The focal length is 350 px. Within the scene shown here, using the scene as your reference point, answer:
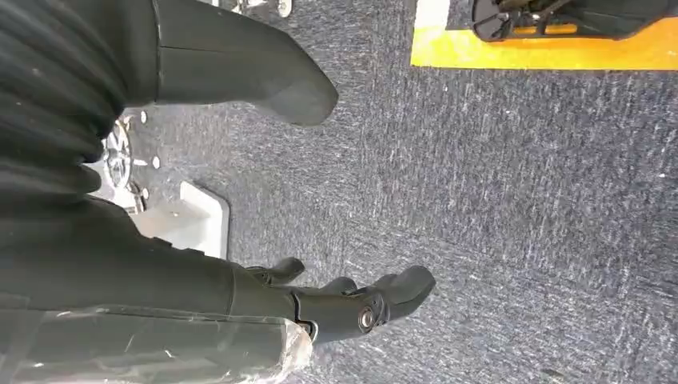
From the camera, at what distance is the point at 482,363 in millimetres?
721

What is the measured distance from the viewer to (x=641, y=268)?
20.94 inches

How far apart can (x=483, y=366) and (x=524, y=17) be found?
666 millimetres

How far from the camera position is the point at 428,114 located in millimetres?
715

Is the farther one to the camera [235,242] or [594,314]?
[235,242]

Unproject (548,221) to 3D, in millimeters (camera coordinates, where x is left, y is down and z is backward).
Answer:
(-367, 47, -603)

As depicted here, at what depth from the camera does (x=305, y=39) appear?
2.936ft

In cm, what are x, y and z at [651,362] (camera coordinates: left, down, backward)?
(-49.2, 26.6, -54.3)

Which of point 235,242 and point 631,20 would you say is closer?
point 631,20

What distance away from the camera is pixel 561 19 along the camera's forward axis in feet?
1.69

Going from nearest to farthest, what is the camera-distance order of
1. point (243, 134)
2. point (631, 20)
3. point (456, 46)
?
1. point (631, 20)
2. point (456, 46)
3. point (243, 134)

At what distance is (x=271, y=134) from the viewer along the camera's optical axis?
1026mm

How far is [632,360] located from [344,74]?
2.545 ft

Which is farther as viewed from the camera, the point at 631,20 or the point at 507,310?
the point at 507,310

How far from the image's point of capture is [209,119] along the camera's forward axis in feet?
4.00

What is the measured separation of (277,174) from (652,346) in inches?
35.03

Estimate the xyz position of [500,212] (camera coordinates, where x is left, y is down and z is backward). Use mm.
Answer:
(-305, 34, -654)

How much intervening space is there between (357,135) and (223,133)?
1.839 ft

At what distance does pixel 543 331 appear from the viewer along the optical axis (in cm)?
63.6

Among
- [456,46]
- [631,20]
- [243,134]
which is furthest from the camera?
[243,134]

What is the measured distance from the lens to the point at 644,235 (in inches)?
20.60

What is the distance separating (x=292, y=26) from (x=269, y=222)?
1.881 feet

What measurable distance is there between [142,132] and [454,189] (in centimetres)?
142.8
